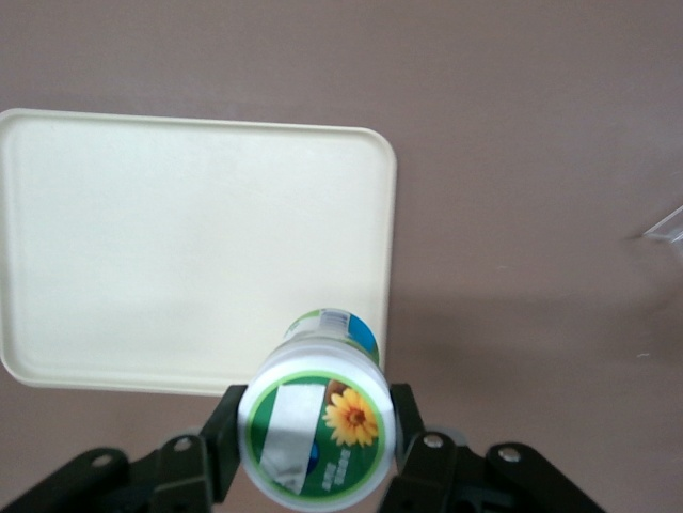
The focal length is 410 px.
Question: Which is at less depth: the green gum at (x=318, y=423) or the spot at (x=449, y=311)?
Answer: The green gum at (x=318, y=423).

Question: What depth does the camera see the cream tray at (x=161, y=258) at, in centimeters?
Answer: 40.9 cm.

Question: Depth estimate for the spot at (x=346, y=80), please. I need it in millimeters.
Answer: 387 mm.

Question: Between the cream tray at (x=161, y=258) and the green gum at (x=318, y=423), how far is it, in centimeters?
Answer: 32.9 cm.

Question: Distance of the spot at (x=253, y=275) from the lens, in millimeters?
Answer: 410 mm.

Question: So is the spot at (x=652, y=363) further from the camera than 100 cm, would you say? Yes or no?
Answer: No.

